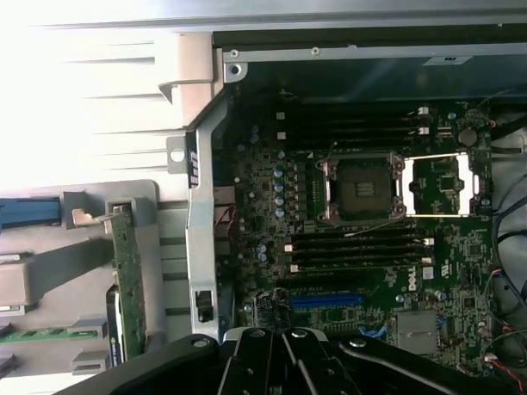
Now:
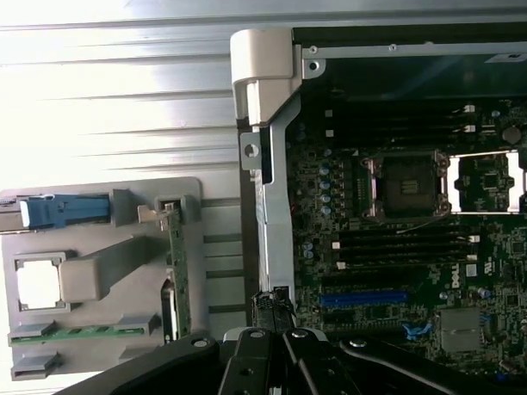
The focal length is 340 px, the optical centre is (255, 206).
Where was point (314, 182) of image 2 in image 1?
[268, 185]
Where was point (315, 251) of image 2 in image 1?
[269, 254]
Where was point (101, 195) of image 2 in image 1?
[53, 198]
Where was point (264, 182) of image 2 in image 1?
[191, 186]
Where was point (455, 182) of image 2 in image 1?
[409, 184]
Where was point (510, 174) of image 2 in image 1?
[460, 176]
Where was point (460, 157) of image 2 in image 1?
[414, 160]
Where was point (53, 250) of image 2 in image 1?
[7, 253]
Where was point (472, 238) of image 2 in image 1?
[426, 241]
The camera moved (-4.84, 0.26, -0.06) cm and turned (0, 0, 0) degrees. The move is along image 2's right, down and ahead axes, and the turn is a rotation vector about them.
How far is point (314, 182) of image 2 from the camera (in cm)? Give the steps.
Match in image 1: (268, 185)
Lens distortion: small
Without the rotation = (268, 185) rotated by (0, 0, 0) degrees = (268, 185)
Shift in x = 268 - 314 = -46 px
Pixels from centre = 268 - 255 = 13 px
Depth = (focal length * move right - pixels from centre * move ahead) / shift = (340 * (-4.84) - 13 * (-0.06)) / (-46) = (-1645.6 - (-0.78)) / (-46) = -1644.82 / (-46) = 35.8 cm
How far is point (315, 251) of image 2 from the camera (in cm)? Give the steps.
Match in image 1: (269, 254)
Lens distortion: small
Without the rotation = (269, 254) rotated by (0, 0, 0) degrees = (269, 254)
Shift in x = 269 - 315 = -46 px
Pixels from centre = 269 - 255 = 14 px
Depth = (focal length * move right - pixels from centre * move ahead) / shift = (340 * (-4.84) - 14 * (-0.06)) / (-46) = (-1645.6 - (-0.84)) / (-46) = -1644.76 / (-46) = 35.8 cm
